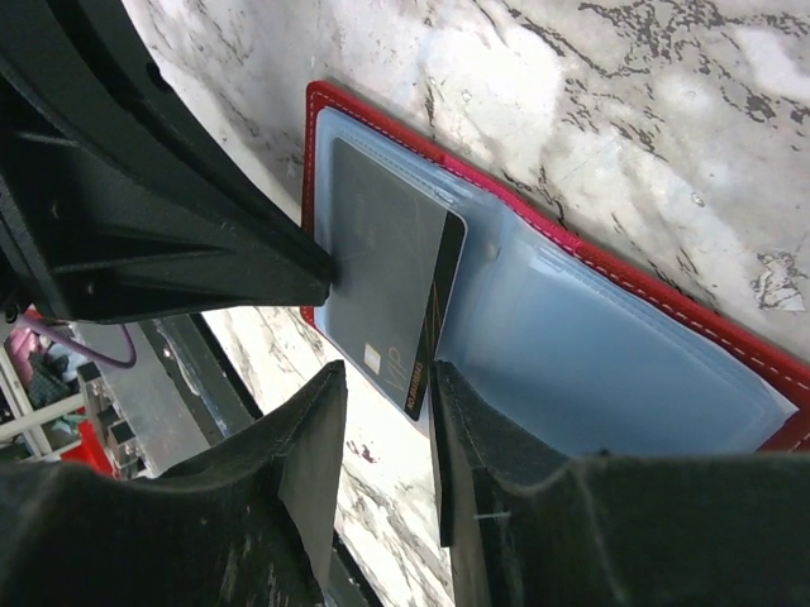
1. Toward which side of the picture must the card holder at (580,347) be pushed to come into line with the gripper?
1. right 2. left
2
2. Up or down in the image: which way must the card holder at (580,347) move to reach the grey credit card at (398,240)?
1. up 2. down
1
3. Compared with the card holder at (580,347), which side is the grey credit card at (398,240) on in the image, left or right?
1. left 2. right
1
